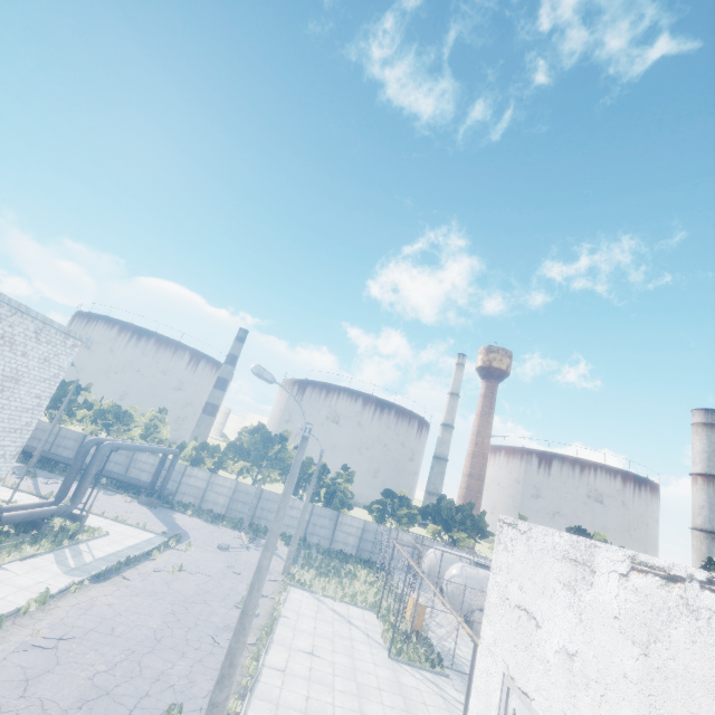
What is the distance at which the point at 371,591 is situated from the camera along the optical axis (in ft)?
90.6

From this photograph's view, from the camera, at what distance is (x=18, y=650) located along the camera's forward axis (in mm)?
11070

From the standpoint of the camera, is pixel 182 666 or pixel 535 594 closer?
pixel 535 594

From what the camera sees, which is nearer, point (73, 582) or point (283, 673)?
point (283, 673)

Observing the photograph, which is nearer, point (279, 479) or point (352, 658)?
point (352, 658)

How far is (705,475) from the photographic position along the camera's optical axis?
72938mm

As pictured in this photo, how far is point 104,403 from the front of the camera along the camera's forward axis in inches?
1708

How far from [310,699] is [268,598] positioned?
8567 mm

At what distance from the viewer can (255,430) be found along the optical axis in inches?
1639

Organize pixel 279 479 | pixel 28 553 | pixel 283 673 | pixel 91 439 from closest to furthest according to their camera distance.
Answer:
pixel 283 673, pixel 28 553, pixel 91 439, pixel 279 479

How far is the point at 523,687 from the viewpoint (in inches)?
249

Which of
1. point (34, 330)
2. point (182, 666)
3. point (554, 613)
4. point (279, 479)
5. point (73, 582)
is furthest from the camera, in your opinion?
point (279, 479)

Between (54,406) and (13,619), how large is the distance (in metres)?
35.9

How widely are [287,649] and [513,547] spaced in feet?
44.3

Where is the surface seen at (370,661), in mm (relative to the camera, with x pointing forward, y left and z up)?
(16969, -610, -14450)

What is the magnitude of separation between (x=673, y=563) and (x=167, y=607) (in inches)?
766

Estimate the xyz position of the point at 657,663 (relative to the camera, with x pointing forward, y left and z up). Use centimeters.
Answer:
(423, -355, -361)

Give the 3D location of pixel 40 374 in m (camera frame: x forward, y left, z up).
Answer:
(22.33, 19.78, -1.08)

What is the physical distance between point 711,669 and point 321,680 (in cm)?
1527

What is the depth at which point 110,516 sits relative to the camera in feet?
87.0

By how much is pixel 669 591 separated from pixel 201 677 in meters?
14.8

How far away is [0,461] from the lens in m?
21.4

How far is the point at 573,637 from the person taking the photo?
555cm
